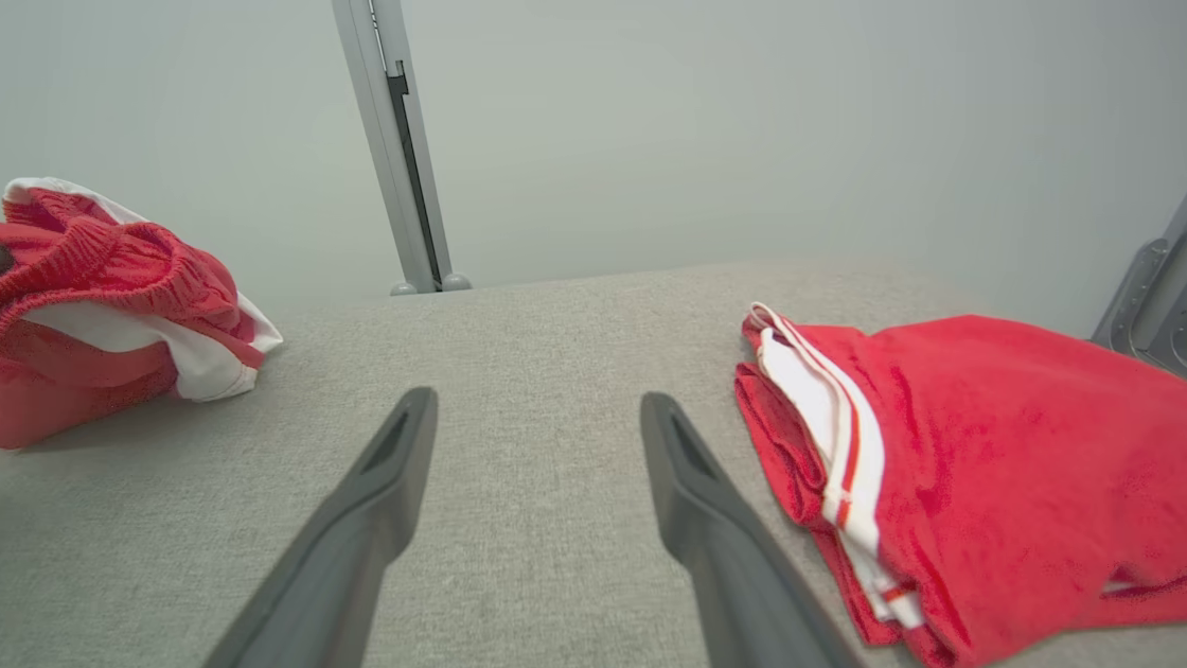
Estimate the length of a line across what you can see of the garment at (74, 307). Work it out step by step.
True span ≈ 12.2 cm
Endpoints: (44, 178), (101, 416)
Span in the image = √((101 − 44)² + (416 − 178)²) = 245 px
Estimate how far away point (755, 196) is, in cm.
65.0
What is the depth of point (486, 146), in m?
0.61
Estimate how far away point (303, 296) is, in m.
0.70
